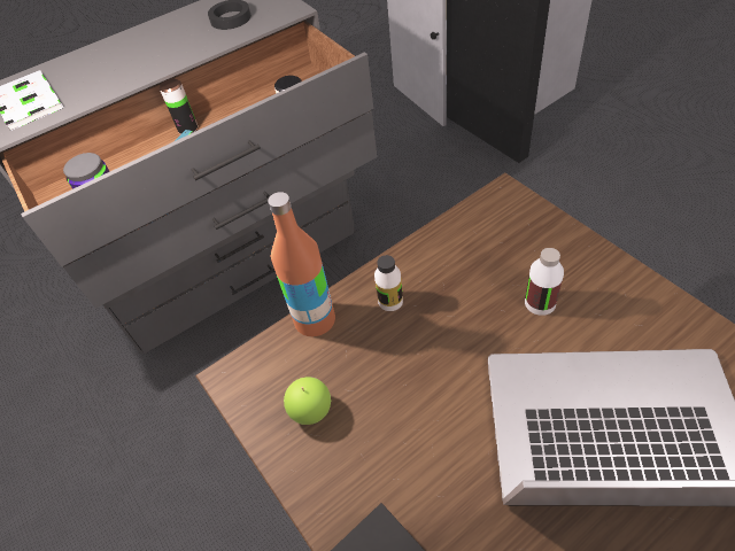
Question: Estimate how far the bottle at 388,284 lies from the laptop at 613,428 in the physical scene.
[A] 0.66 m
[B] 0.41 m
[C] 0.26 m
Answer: [B] 0.41 m

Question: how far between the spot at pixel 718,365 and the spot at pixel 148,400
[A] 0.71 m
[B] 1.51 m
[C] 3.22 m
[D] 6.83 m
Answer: [B] 1.51 m

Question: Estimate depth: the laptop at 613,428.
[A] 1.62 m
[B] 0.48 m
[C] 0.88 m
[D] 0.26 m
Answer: [C] 0.88 m

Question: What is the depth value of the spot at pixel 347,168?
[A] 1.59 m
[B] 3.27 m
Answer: [A] 1.59 m

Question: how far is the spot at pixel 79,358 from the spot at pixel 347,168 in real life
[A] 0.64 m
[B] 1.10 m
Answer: [B] 1.10 m

